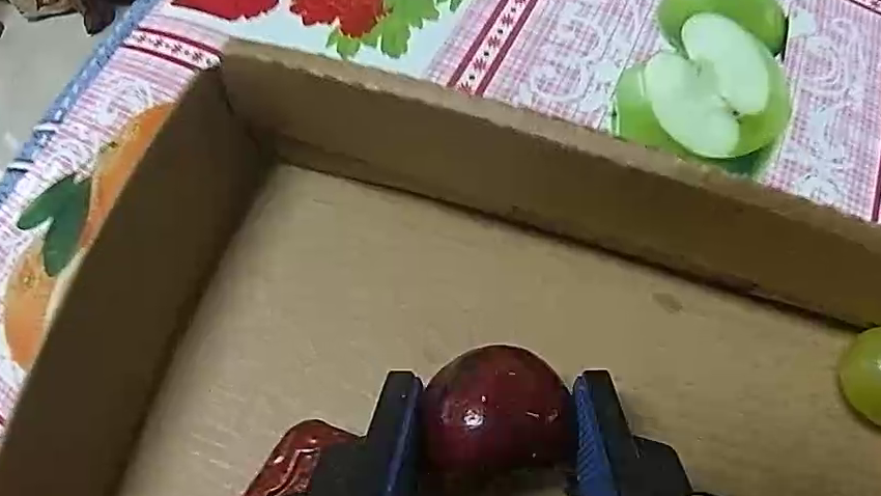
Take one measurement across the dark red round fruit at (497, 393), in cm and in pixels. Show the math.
Actual size ≈ 2.3 cm
Endpoints: (496, 345), (499, 471)
Size in the image = √((499 − 496)² + (471 − 345)²) = 126 px
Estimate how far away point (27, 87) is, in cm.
118.0
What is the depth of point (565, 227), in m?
0.141
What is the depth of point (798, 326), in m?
0.138
